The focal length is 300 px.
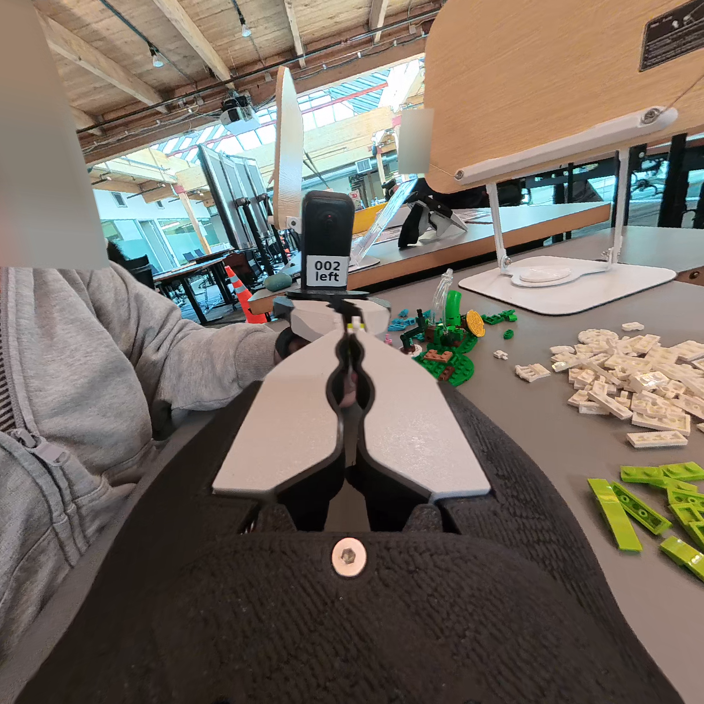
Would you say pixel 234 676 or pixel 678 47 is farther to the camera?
pixel 678 47

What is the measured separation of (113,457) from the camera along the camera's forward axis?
241 mm

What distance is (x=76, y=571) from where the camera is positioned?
0.197 meters

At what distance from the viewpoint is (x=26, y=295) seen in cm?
20.6

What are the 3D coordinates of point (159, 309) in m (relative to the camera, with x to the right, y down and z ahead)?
(-0.229, -0.051, 0.352)

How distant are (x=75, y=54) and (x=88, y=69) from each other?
621 millimetres

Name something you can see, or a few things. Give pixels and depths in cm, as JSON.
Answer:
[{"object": "white stand", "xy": [564, 282], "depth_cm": 38.8}, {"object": "green brick build", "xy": [449, 354], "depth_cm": 29.1}]

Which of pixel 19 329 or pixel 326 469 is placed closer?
pixel 326 469

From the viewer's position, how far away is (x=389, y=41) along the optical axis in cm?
474.7

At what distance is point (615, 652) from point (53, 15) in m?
5.479

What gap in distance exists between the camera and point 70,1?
290.1 cm

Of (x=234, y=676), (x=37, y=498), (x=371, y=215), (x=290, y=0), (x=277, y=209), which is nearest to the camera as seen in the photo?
(x=234, y=676)

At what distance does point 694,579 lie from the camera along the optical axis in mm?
118

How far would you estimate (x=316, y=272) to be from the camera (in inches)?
10.82

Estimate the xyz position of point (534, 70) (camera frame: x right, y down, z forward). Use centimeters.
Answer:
(21.0, -32.5, 34.0)

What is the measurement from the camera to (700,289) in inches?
11.89

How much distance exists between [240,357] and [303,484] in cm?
27.4

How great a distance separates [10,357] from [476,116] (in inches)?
21.27
